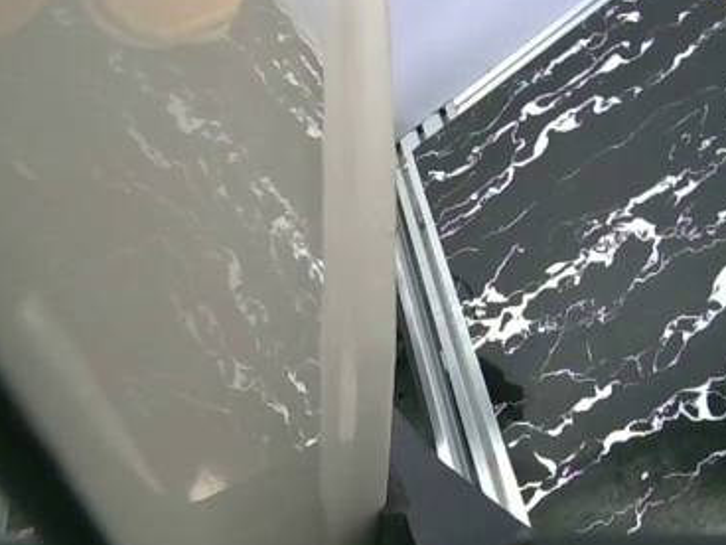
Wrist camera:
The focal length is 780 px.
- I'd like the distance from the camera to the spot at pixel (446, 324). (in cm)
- 63.3 cm
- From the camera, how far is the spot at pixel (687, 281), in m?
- 0.513 m
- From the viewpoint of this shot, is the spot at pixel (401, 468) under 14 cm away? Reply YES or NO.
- YES
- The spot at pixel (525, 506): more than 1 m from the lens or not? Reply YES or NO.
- NO
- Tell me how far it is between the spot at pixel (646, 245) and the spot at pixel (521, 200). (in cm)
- 12.8 cm
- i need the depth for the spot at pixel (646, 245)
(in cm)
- 54.7 cm
